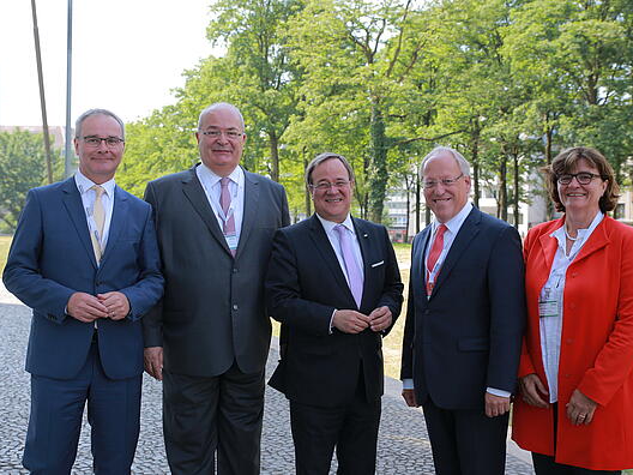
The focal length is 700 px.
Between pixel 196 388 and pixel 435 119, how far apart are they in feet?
103

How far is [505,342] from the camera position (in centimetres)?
336

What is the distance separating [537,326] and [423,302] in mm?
590

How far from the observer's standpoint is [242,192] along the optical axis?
4.23 m

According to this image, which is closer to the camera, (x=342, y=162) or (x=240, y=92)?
(x=342, y=162)

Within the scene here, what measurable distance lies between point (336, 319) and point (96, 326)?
1252mm

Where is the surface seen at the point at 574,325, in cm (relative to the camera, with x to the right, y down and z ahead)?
(121, 41, 325)

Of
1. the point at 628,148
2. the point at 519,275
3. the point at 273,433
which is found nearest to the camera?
the point at 519,275

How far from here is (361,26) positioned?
3202 cm

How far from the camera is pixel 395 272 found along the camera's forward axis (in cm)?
404

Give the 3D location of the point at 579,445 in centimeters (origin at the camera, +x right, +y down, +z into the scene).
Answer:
(123, 97, 324)

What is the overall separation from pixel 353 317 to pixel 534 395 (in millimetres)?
971

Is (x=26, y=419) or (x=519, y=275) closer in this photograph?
(x=519, y=275)

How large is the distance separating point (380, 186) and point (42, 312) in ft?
99.1

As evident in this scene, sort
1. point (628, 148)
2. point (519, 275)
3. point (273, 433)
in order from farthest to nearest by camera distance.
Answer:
point (628, 148)
point (273, 433)
point (519, 275)

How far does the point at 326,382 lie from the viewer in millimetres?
3791

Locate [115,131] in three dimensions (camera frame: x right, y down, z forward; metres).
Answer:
(-1.09, -0.57, 3.83)

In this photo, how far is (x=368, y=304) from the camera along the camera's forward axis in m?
3.84

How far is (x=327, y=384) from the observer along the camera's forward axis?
3.79 m

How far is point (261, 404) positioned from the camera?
429 cm

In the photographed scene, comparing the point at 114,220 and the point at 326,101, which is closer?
the point at 114,220

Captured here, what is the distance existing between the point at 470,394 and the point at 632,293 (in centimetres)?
91

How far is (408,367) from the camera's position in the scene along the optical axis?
393 centimetres
